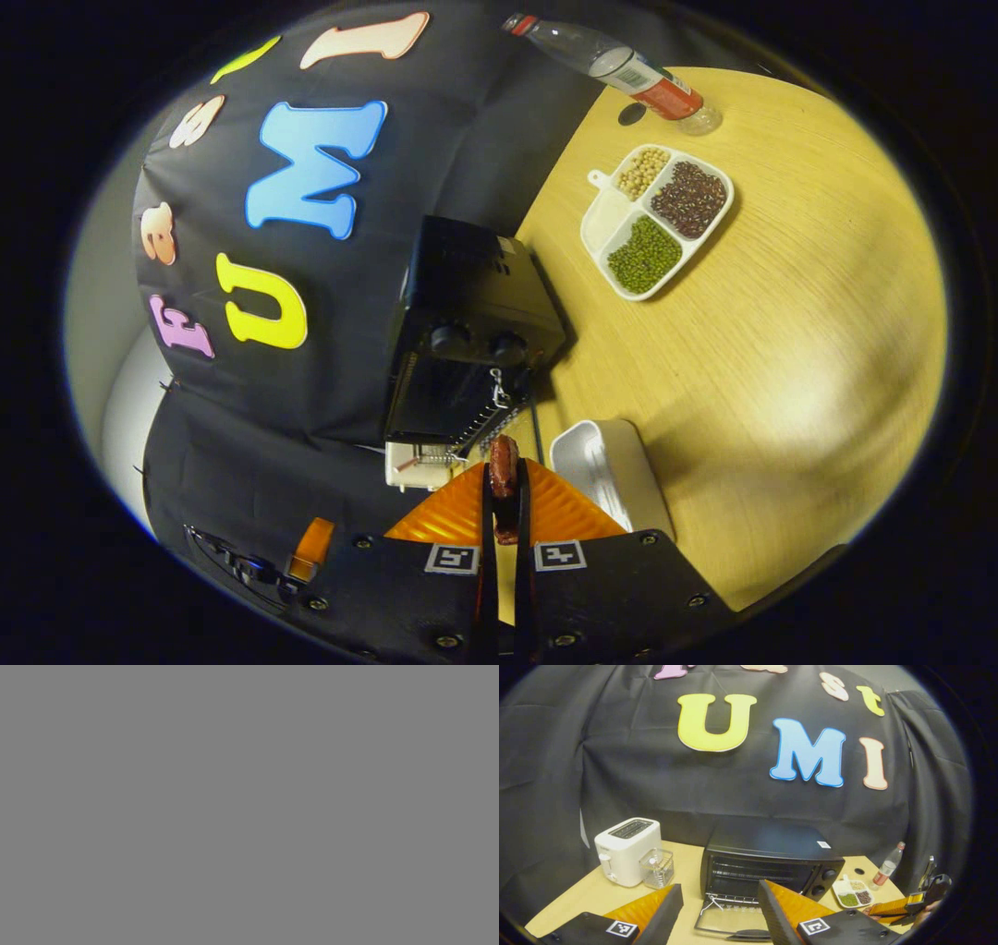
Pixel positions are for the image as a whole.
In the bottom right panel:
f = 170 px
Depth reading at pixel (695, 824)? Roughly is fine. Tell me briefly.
Somewhere near 696 mm.

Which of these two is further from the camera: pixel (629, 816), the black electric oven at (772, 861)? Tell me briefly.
Pixel (629, 816), I'd say.

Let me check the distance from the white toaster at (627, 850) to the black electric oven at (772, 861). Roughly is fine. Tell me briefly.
I'd say 354 mm.

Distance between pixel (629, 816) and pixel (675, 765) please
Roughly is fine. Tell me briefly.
My estimate is 359 mm.

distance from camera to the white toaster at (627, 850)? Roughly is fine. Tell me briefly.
Looks like 337 mm.

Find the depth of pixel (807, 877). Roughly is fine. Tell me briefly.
Maybe 392 mm.

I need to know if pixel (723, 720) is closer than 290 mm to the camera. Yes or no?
No

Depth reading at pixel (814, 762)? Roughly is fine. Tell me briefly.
682 mm from the camera.

